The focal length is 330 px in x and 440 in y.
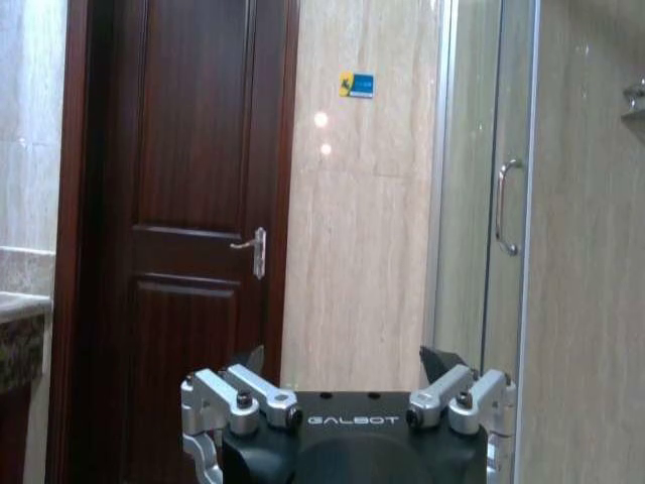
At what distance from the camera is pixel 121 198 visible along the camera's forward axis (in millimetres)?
1263

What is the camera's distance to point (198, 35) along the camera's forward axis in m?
1.266

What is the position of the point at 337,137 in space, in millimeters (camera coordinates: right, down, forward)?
(45, -298, 1182)

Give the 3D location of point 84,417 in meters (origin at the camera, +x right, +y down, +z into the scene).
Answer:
(-0.910, 0.483, 1.236)

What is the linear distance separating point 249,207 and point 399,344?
68.3 centimetres

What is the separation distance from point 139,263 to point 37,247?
0.327 metres

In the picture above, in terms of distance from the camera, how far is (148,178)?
1.264 metres

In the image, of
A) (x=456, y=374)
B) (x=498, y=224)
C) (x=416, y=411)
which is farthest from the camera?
(x=498, y=224)

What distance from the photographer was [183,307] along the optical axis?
1.272 meters

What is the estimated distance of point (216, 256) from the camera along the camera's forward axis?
127.1 centimetres

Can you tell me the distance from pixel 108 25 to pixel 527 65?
1406 mm

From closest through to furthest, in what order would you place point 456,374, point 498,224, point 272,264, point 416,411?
1. point 416,411
2. point 456,374
3. point 498,224
4. point 272,264

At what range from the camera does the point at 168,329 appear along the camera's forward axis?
1273 mm

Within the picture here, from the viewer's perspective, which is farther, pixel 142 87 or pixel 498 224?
pixel 142 87

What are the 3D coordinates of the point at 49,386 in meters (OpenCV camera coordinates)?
(-0.981, 0.372, 1.167)

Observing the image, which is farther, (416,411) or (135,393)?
(135,393)

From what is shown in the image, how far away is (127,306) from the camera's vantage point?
4.158 ft

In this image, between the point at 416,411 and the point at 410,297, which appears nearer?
the point at 416,411

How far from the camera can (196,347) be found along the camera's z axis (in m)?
1.275

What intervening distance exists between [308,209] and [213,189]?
1.284 ft

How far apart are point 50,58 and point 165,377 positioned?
970mm

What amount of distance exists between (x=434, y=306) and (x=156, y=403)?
3.596 ft

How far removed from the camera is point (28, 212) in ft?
3.842
